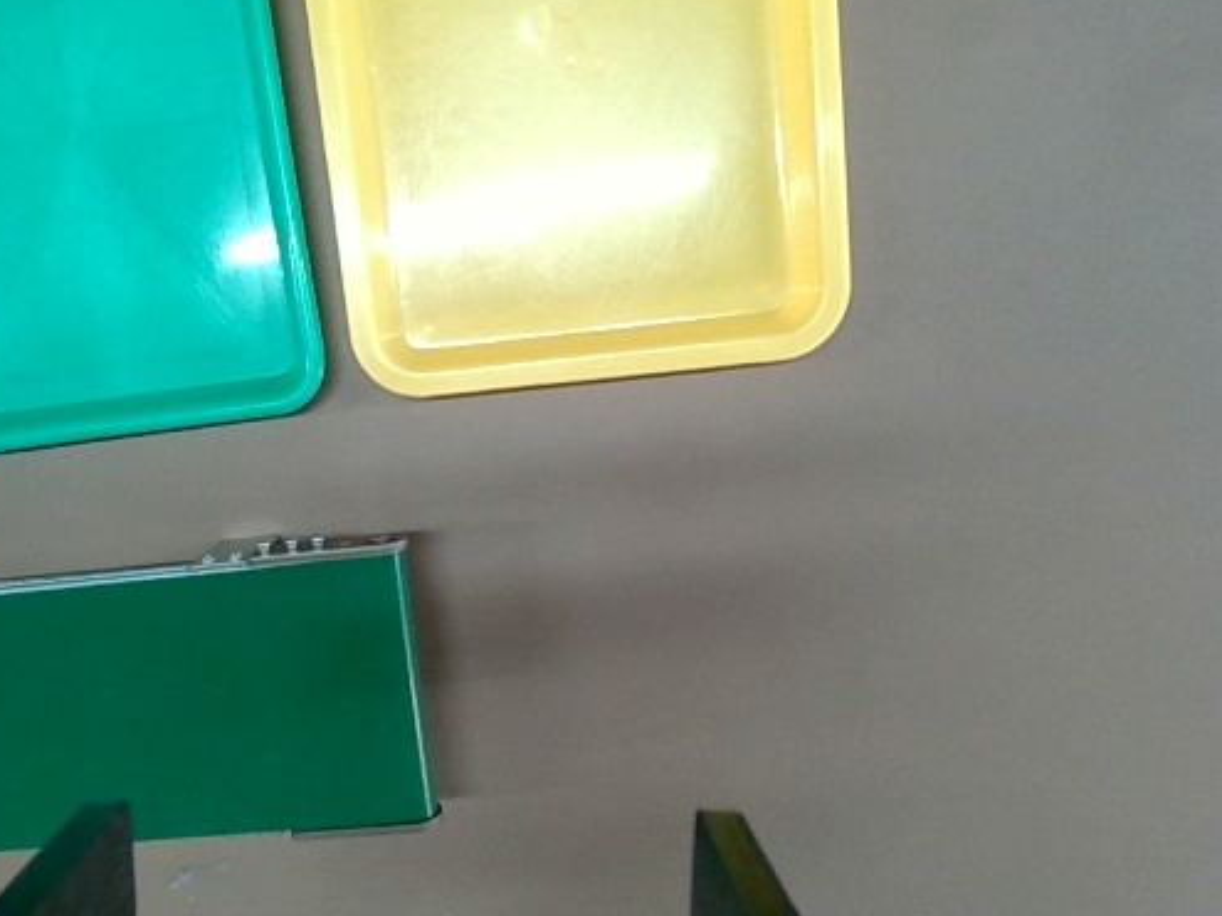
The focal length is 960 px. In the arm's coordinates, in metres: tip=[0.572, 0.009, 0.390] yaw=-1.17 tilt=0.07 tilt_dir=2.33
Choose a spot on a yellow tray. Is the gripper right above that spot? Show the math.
Yellow tray: at (581, 85)
Where the gripper would land: (507, 491)
Offset right in the picture ≈ 0.043 m
Offset up in the picture ≈ 0.221 m
Picture right, in the arm's axes = (cos(yaw), sin(yaw)) = (cos(-1.17), sin(-1.17)) = (0.390, -0.921)
Picture up, in the arm's axes = (-sin(yaw), cos(yaw)) = (0.921, 0.390)
Move = offset right · picture right + offset up · picture up = 0.043 · (0.390, -0.921) + 0.221 · (0.921, 0.390) = (0.220, 0.047) m
New position = tip + move = (0.572, 0.009) + (0.220, 0.047) = (0.792, 0.056) m
Distance to move = √(0.220² + 0.047²) = 0.225 m
Lined up (within 0.02 m)? 0.225 ≥ 0.02, so no
